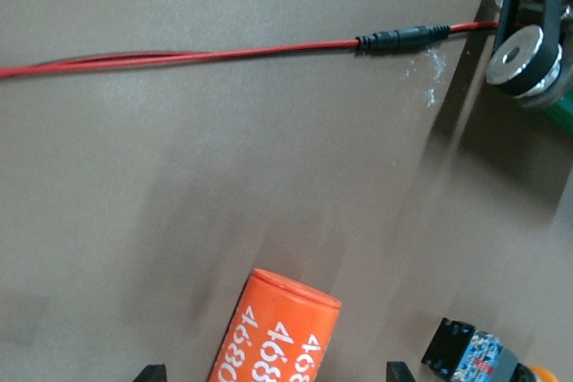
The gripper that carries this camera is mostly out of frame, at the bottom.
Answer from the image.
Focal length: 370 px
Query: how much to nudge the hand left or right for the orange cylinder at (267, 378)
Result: Left by 0.5 centimetres.
